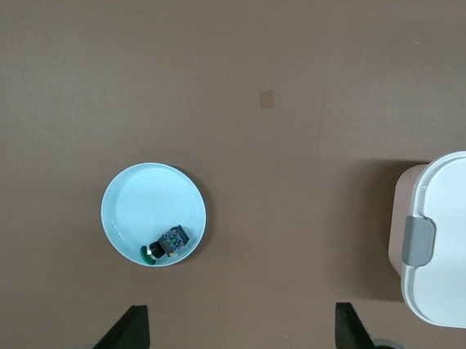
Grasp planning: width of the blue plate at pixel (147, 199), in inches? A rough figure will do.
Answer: Just about 7 inches.
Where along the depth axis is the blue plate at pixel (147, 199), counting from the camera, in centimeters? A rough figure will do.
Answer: Depth: 56 centimeters.
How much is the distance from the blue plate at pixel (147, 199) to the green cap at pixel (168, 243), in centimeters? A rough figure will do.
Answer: Approximately 9 centimeters.
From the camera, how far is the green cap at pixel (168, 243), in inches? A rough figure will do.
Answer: That's 21 inches.
